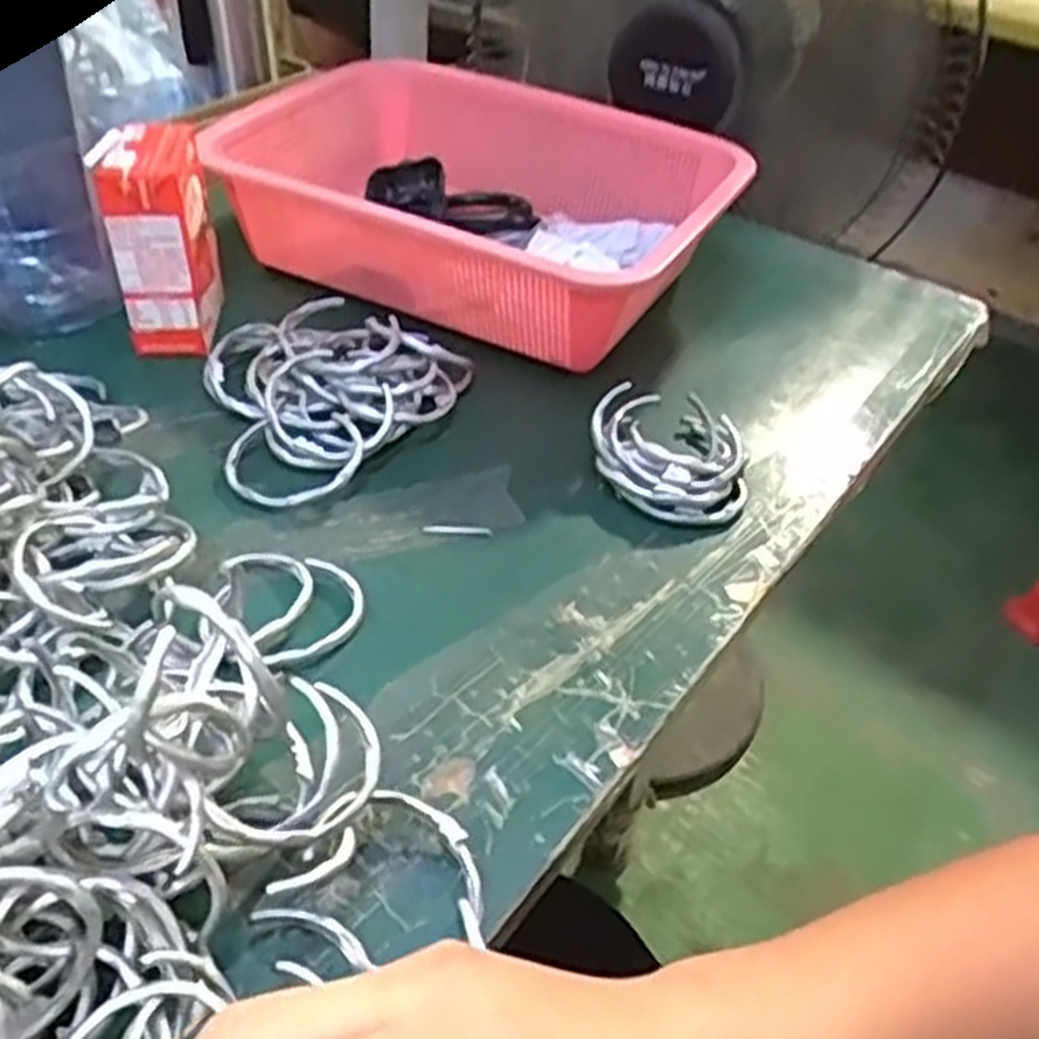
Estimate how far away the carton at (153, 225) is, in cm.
56.0
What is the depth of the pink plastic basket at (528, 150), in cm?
63.6
